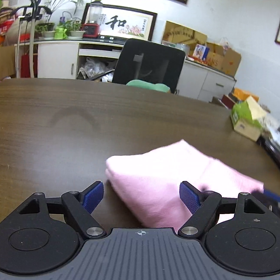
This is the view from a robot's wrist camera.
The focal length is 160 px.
> what is distance of the black office chair at 149,62 to the camera
Give it in m.
1.013 metres
> Between the dark wood counter at 53,129 and the green tissue box at 244,120, how far is it (m)?
0.518 metres
> For my depth test, please say which of the green tissue box at 244,120 and the dark wood counter at 53,129 is the farther object.
The green tissue box
> Between the black office chair at 149,62 and point 96,228, what's the distance (m)?
1.111 metres
> I need to know if point 32,87 is closer than 0.85 metres to the camera.
Yep
> Pick the nearer of point 211,115 and point 79,44.
Point 211,115
> Tell me how much more distant point 155,25 is than point 96,228. Give it in m.
1.517 metres
> Between point 187,21 and point 118,261, which is further from where the shot was taken?
Point 187,21
